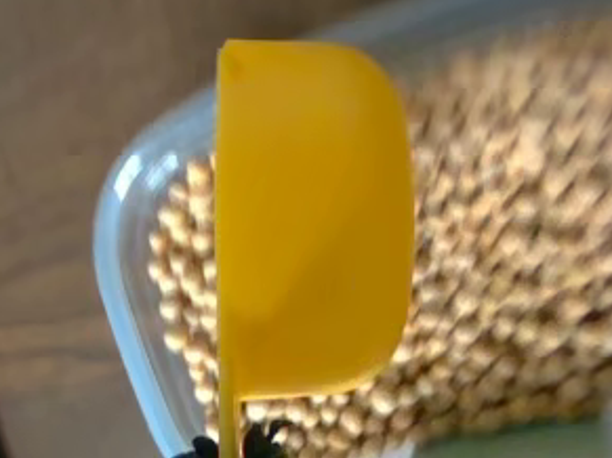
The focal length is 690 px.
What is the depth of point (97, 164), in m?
0.269
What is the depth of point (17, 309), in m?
0.304
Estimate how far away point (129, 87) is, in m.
0.256
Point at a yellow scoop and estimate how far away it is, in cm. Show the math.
Position in the image: (312, 125)
Edges: (217, 264), (411, 264)
Span in the image = 411 - 217 = 194 px
Real span ≈ 3.1 cm
Distance = focal length × real span / span in the image = 690 × 3.1 / 194 = 11.0 cm
